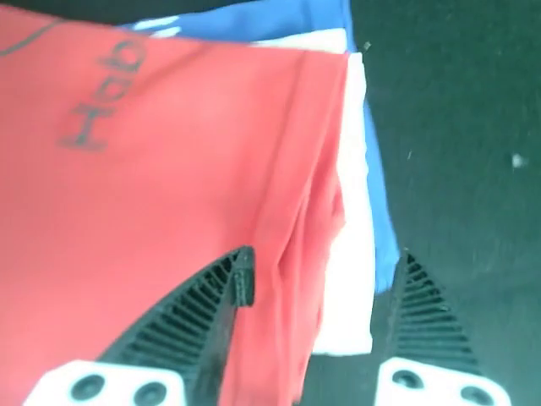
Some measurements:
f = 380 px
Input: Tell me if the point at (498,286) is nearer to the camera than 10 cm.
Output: No.
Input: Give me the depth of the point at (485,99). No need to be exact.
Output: From the viewpoint of this photo, the point at (485,99) is 24 cm away.
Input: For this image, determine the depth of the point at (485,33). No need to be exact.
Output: The camera depth at the point at (485,33) is 25 cm.
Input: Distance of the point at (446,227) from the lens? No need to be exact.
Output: Looking through the camera, the point at (446,227) is about 23 cm away.
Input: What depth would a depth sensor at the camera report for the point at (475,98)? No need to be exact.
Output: The point at (475,98) appears at a camera distance of 24 cm.
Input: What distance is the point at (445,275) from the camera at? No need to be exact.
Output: The point at (445,275) has a depth from the camera of 23 cm.
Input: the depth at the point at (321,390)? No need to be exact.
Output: Along the camera's viewing axis, the point at (321,390) is 22 cm out.
